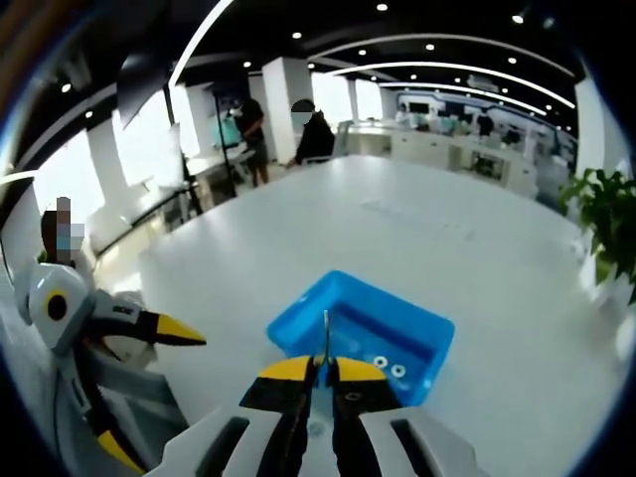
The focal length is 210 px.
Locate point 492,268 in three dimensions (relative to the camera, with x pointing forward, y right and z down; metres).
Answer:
(0.301, 0.325, 0.026)

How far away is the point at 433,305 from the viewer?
26.9cm

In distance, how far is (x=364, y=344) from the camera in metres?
0.237

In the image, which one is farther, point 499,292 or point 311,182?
point 311,182

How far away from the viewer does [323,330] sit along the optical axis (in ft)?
0.850

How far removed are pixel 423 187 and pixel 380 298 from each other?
21.86 inches

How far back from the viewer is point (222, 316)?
0.295 meters

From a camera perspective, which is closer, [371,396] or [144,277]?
[371,396]

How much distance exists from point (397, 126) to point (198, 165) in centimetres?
410.1

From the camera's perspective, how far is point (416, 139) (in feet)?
6.588

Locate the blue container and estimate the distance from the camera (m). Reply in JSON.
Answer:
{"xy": [357, 328], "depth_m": 0.257}

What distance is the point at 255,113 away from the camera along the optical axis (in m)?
1.803

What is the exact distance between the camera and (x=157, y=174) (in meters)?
0.718

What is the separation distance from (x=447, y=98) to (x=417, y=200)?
486.9 cm

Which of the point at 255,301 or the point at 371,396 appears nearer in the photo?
the point at 371,396

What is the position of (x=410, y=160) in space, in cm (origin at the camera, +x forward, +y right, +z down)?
(219.1, 108.9, -113.9)

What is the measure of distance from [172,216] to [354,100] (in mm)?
4501

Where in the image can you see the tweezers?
(326, 338)

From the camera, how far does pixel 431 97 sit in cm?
328.4
